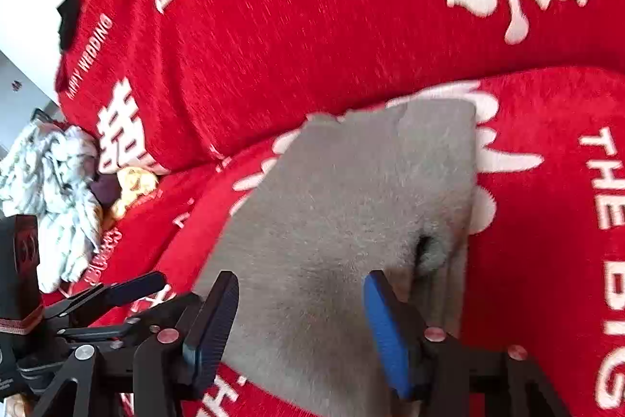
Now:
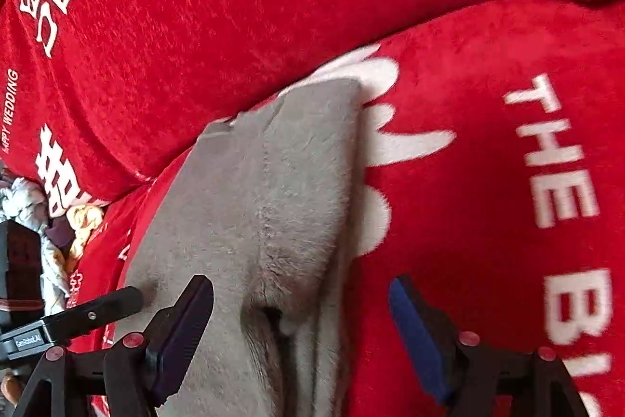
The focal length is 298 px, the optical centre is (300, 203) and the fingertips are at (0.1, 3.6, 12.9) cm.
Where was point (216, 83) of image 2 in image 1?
[335, 79]
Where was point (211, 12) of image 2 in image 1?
[353, 15]
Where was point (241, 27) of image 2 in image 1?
[376, 36]
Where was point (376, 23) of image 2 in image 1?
[483, 63]
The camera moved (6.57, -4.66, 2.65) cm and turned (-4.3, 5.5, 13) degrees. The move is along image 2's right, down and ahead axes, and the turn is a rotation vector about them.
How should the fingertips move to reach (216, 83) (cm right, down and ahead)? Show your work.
Match in image 1: (335, 79)
Lens distortion: too large to triangulate
Estimated depth ≈ 30.8 cm
Right of the camera ≈ -9.5 cm
Down from the camera ≈ -13.6 cm
Offset = (right, down, depth) - fingertips = (-9.5, -13.6, 30.8) - (0.1, 3.6, 12.9) = (-9.6, -17.2, 17.9) cm
If I closed now, would that point be between the fingertips? no
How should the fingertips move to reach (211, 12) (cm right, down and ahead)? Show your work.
Match in image 1: (353, 15)
Lens distortion: too large to triangulate
Estimated depth ≈ 22.7 cm
Right of the camera ≈ -8.3 cm
Down from the camera ≈ -17.9 cm
Offset = (right, down, depth) - fingertips = (-8.3, -17.9, 22.7) - (0.1, 3.6, 12.9) = (-8.4, -21.5, 9.8) cm
If I closed now, would that point be between the fingertips? no
